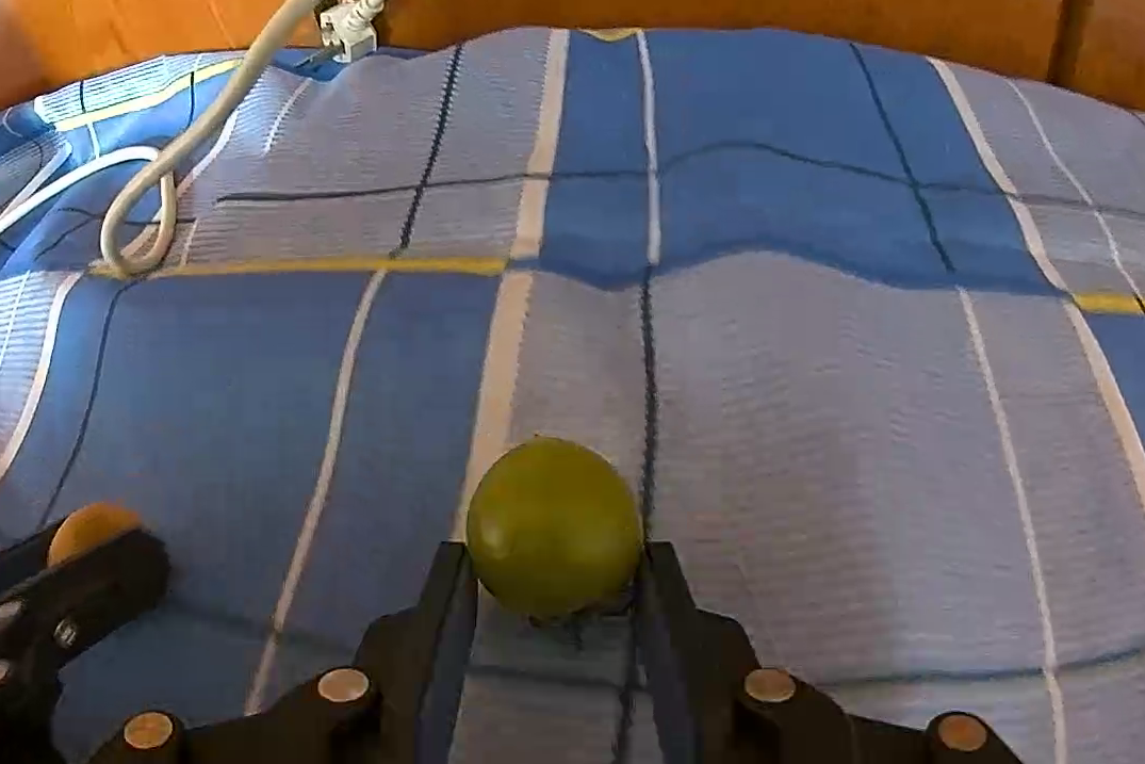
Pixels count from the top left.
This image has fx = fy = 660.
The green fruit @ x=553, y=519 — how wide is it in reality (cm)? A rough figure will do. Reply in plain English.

For the green fruit @ x=553, y=519, the width is 3 centimetres.

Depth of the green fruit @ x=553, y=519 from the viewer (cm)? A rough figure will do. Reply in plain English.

The green fruit @ x=553, y=519 lies at roughly 11 centimetres from the camera.

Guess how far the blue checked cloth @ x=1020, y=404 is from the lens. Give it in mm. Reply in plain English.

Measured from the camera, the blue checked cloth @ x=1020, y=404 is 134 millimetres away.

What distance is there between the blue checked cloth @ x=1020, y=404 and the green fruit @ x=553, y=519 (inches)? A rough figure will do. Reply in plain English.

The real-world distance between the blue checked cloth @ x=1020, y=404 and the green fruit @ x=553, y=519 is approximately 5 inches.

